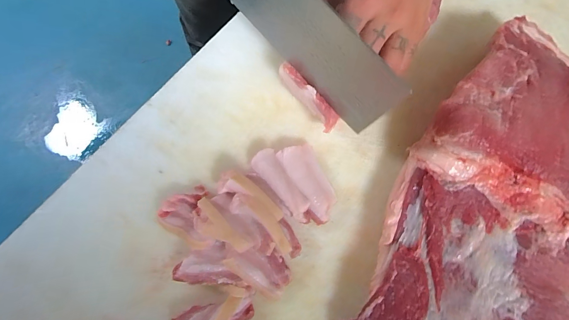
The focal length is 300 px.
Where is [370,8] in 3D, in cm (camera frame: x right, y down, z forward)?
(6.9, -12.2, 24.0)

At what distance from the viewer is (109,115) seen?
1.161 m

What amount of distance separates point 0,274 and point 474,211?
44.7 cm

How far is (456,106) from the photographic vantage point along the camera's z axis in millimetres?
266

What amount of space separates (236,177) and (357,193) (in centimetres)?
12.8

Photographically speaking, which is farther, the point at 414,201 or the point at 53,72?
the point at 53,72

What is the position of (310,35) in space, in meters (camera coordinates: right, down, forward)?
(0.022, -0.102, 0.243)

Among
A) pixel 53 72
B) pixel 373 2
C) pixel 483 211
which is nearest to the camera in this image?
pixel 373 2

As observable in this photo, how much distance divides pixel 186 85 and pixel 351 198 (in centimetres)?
21.9

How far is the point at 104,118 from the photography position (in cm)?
114.6

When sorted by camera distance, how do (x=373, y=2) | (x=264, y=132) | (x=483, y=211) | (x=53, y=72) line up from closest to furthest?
1. (x=373, y=2)
2. (x=483, y=211)
3. (x=264, y=132)
4. (x=53, y=72)

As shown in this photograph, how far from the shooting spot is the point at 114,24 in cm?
130.4

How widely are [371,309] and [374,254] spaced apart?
0.172 ft

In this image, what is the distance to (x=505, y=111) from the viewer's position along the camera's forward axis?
26.1 centimetres

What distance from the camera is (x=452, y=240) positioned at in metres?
0.267

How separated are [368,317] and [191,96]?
0.282m

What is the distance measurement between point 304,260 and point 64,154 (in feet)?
3.853

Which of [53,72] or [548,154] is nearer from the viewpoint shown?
[548,154]

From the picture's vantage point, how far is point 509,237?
0.263m

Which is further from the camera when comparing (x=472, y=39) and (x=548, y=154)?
(x=472, y=39)

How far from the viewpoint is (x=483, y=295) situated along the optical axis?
0.842 feet

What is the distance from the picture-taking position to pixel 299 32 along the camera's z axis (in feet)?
0.833

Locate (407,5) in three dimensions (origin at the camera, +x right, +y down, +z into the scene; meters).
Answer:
(0.100, -0.126, 0.243)
